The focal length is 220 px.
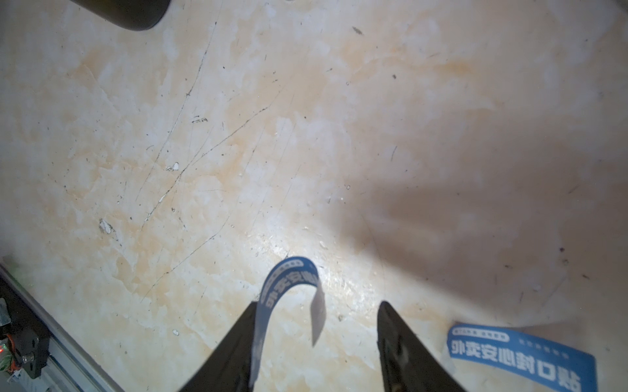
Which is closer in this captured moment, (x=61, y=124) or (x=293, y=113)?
(x=293, y=113)

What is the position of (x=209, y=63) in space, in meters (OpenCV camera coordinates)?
(-0.084, -0.094, 0.171)

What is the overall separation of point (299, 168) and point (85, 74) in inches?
10.07

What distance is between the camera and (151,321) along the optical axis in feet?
0.710

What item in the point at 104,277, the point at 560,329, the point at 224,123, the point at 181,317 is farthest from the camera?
the point at 104,277

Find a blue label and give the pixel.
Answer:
[289, 276]

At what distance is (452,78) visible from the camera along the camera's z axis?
118 millimetres

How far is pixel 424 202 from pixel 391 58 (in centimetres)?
8.0

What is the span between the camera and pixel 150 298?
21.4 cm

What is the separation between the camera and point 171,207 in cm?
19.6

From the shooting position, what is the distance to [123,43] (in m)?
0.203

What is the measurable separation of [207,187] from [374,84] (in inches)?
5.69

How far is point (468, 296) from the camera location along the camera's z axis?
0.403ft

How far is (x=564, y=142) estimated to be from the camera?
10.5 cm

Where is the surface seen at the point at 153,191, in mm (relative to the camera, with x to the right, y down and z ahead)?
(-150, -1, 203)

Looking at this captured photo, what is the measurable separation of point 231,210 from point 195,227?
41 mm

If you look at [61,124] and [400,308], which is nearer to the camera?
[400,308]

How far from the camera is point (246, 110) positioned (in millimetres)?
163
